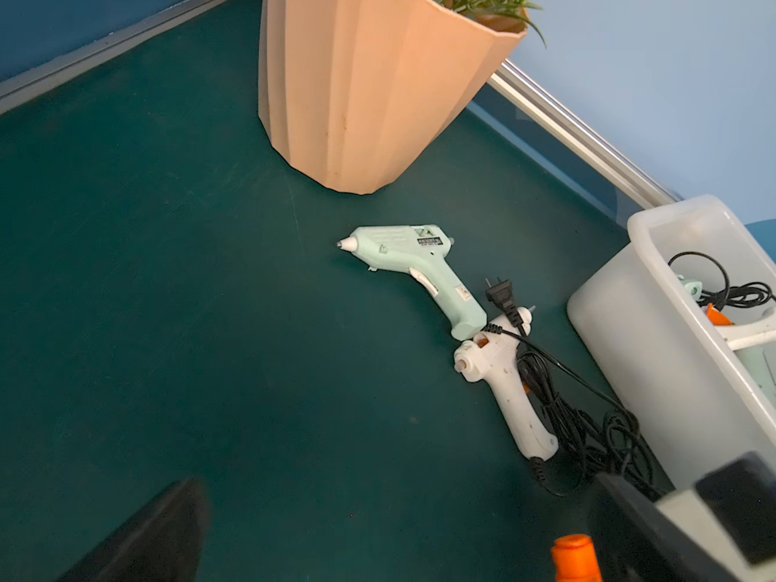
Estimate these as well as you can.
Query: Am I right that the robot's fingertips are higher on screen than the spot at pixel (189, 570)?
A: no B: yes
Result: B
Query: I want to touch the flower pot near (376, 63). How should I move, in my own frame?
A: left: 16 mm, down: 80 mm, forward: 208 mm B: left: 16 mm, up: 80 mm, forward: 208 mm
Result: B
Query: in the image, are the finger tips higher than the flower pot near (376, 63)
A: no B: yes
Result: A
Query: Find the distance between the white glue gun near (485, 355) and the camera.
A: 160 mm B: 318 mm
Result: B
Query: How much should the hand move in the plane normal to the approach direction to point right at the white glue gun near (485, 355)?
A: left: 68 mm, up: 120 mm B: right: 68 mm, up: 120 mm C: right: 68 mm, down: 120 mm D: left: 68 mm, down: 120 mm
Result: C
